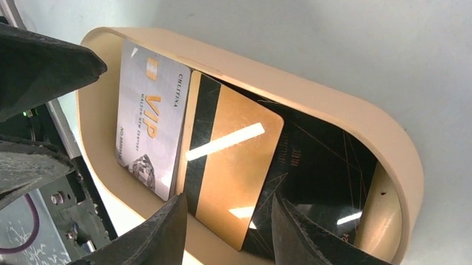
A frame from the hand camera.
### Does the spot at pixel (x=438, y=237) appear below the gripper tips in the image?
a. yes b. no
a.

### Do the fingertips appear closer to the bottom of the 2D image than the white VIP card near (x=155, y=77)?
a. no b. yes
b.

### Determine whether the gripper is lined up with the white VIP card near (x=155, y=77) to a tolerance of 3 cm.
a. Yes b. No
b.

